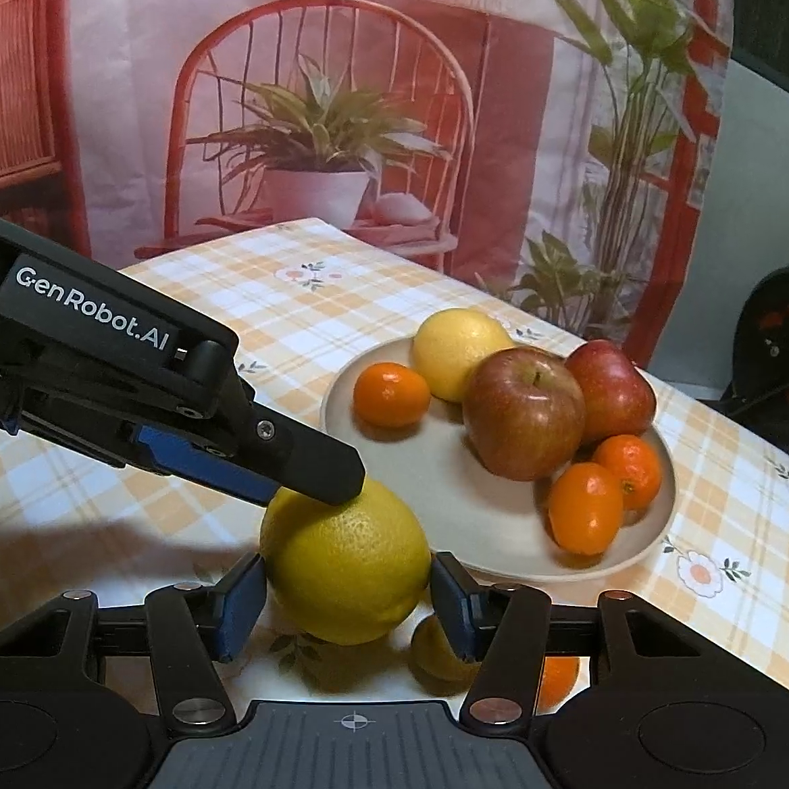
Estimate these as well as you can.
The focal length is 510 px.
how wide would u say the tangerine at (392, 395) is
I'd estimate 4.2 cm.
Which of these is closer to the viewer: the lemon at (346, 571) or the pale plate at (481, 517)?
the lemon
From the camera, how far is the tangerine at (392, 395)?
Roughly 26.5 cm from the viewpoint.
